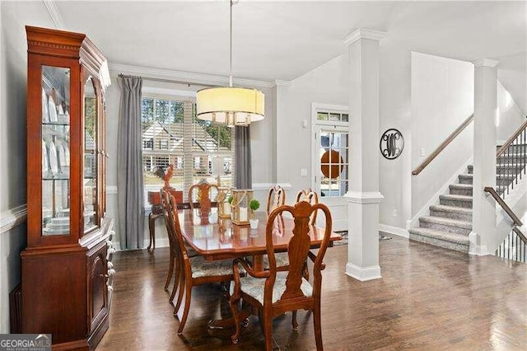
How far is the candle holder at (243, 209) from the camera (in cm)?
295.9
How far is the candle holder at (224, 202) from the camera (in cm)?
325.0
